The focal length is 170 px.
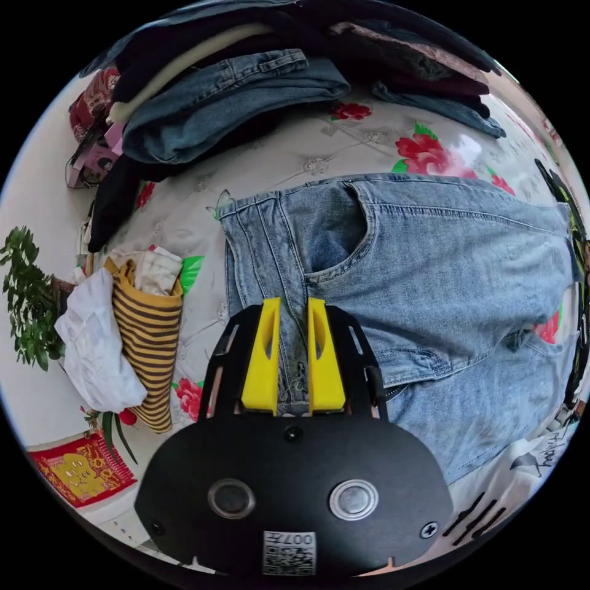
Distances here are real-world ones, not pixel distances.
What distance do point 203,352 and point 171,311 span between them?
0.09 metres

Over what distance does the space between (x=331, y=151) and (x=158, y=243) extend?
0.39 metres

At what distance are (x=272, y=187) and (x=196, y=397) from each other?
394mm

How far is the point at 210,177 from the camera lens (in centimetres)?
26.9

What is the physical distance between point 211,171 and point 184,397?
463mm

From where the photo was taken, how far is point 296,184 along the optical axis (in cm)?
23.3

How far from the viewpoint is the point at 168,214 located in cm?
28.9

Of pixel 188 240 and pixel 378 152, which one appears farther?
pixel 188 240

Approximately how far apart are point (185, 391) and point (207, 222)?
320mm

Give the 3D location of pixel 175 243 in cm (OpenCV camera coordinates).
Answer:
(-23.7, -10.8, 27.8)

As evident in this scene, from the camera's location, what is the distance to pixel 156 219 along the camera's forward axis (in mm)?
299

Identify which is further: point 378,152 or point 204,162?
point 204,162

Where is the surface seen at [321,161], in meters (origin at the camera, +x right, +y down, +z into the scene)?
(0.039, -0.222, 0.226)

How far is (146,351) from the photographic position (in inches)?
8.88

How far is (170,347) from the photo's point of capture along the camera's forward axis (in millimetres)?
251

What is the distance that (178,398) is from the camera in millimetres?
271

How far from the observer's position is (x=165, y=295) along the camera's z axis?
9.72 inches

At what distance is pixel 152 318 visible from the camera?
0.22 meters

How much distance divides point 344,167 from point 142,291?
0.40 meters

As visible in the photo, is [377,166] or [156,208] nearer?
[377,166]

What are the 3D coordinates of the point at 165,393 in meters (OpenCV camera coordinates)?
(-0.262, 0.187, 0.253)
